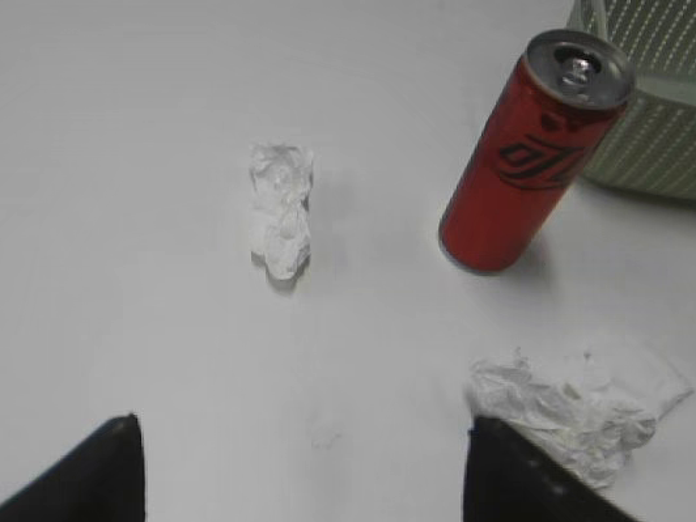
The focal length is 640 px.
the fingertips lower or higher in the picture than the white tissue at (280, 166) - Lower.
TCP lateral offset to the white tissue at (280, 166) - 1 centimetre left.
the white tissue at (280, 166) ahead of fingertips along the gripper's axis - 32 centimetres.
